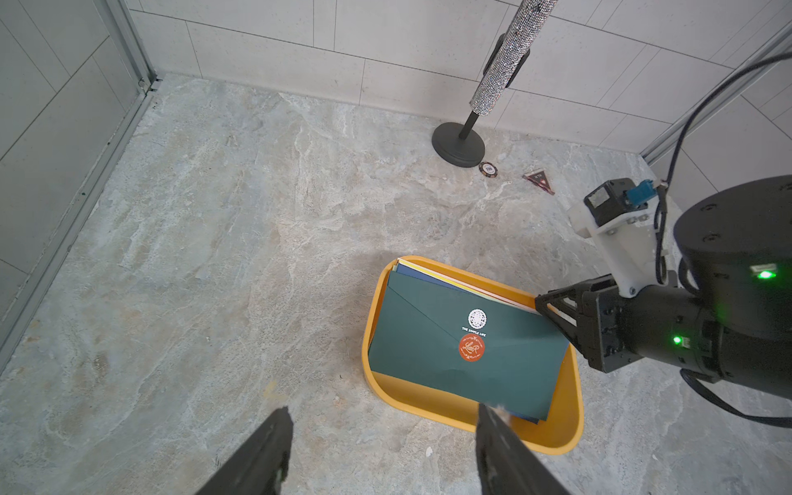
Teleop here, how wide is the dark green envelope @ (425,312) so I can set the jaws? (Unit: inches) 4.1 inches
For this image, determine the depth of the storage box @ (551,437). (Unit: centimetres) 29.2 centimetres
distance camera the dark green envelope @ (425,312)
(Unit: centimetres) 30.2 centimetres
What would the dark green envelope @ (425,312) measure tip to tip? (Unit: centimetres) 20.5 centimetres
